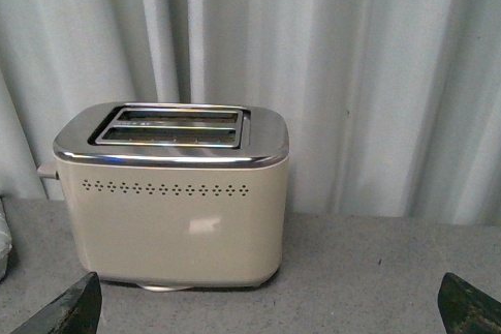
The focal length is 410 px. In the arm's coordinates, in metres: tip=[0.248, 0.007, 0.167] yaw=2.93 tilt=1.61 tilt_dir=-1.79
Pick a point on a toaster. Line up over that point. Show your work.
Toaster: at (176, 188)
Where the gripper would land: below the image
Offset right in the image ≈ -0.063 m
Offset up in the image ≈ 0.286 m
Image right, in the arm's axes = (cos(yaw), sin(yaw)) = (cos(2.93), sin(2.93)) = (-0.978, 0.210)
Image up, in the arm's axes = (-sin(yaw), cos(yaw)) = (-0.210, -0.978)
Move = offset right × image right + offset up × image up = -0.063 × (-0.978, 0.210) + 0.286 × (-0.210, -0.978) = (0.002, -0.293) m
New position = tip + move = (0.248, 0.007) + (0.002, -0.293) = (0.250, -0.286) m
Distance to move = √(0.002² + (-0.293)²) = 0.293 m
Lined up before the move (within 0.02 m)? 0.293 ≥ 0.02, so no
